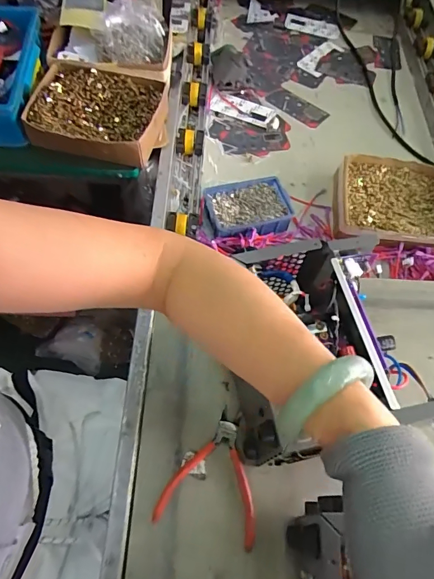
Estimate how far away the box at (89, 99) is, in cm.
74.0
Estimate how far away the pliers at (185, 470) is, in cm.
47.8
